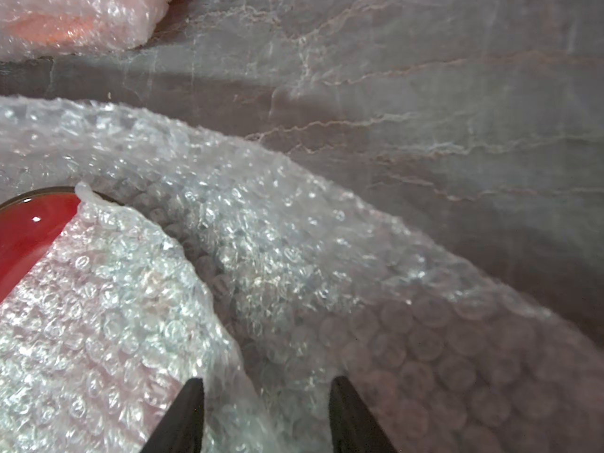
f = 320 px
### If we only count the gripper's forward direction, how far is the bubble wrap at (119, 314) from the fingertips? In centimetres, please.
2.7 centimetres forward.

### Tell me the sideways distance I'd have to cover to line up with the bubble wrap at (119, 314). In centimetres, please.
Something like 5.3 centimetres to the left.

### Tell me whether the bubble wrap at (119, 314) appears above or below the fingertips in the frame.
The bubble wrap at (119, 314) appears above the fingertips in the frame.

